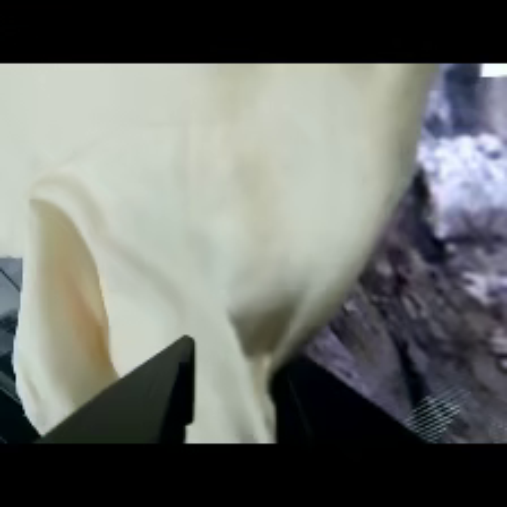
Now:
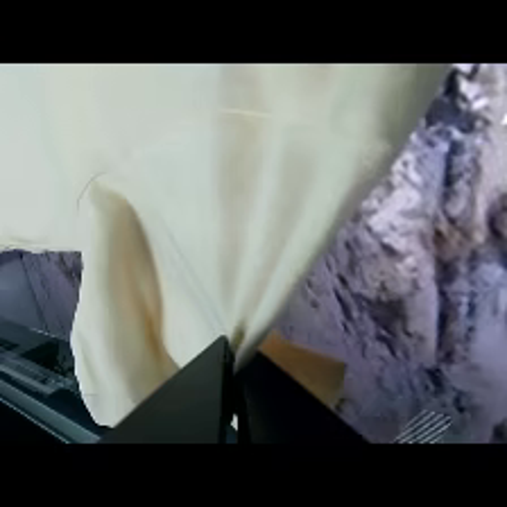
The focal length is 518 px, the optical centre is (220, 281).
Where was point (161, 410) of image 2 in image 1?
on the gripper
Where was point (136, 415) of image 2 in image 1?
on the gripper
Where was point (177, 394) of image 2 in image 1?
on the gripper
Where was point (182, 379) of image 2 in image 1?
on the gripper
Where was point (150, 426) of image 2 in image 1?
on the gripper
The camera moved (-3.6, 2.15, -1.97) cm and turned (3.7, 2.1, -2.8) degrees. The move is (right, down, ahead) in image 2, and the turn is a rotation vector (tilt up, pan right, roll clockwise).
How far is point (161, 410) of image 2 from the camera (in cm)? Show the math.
In image 1: it moves with the camera, so can't triangulate
Estimated depth ~ 11.7 cm
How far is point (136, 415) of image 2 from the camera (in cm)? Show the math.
In image 1: it moves with the camera, so can't triangulate
Estimated depth ~ 11.7 cm
